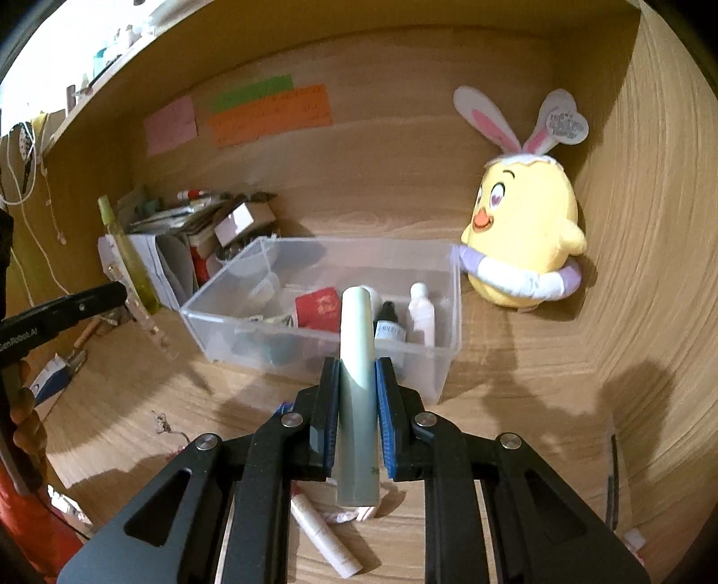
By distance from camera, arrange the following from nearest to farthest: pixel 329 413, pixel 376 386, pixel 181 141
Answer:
pixel 329 413
pixel 376 386
pixel 181 141

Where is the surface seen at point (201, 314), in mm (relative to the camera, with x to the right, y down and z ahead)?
(-144, 16, 234)

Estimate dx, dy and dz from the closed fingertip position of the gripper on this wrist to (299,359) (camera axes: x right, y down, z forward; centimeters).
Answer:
(-4.7, 1.5, 10.0)

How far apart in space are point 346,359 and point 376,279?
0.777 ft

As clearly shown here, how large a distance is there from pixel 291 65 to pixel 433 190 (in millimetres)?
279

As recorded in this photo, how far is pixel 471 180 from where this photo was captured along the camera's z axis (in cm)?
33.9

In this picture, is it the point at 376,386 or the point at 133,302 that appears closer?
the point at 376,386

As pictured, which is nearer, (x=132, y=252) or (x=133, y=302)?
(x=133, y=302)

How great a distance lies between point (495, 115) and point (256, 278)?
1.226 feet

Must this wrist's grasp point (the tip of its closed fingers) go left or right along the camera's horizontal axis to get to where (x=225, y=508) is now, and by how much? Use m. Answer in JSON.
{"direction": "left", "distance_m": 0.035}

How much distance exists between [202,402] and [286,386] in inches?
3.72

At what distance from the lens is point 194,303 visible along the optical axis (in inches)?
10.00

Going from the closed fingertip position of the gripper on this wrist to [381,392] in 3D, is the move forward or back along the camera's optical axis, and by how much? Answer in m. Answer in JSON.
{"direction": "back", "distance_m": 0.035}

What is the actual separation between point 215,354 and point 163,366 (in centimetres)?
8.8

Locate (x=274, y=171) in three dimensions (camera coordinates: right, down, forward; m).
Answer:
(-0.124, -0.198, 0.389)

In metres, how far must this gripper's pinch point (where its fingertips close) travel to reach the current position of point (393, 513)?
0.117

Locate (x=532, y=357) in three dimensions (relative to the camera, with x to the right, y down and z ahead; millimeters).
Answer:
(182, 61, 236)

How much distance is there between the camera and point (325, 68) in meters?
0.280

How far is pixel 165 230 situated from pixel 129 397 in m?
0.233

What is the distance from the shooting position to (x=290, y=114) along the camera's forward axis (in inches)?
13.02

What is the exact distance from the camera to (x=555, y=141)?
20.6 cm

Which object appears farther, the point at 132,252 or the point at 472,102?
the point at 132,252

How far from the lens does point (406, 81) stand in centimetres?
27.6

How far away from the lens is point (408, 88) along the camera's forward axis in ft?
0.925

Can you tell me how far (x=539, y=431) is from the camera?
0.570 feet

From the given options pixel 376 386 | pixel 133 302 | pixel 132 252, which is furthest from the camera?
pixel 132 252

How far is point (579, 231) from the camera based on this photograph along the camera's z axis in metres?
0.166
